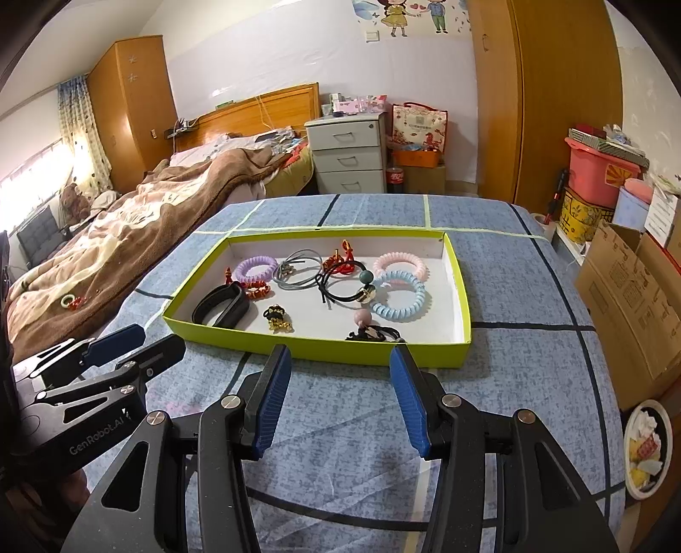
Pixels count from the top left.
How far does the camera sit from the point at (380, 392) (millimetres)?
Answer: 175 mm.
Is the point at (449, 102) at less than 900 mm from the camera?
Answer: No.
Where along the depth axis is the point at (392, 448), counting from the camera (millimetres)?
Answer: 142 mm.
How far off is the point at (317, 380) from whoever took this picture (millimetres)?
Answer: 188 mm.
In this picture, how far from the camera is the point at (413, 311) (millimetres)?
Answer: 218 mm.
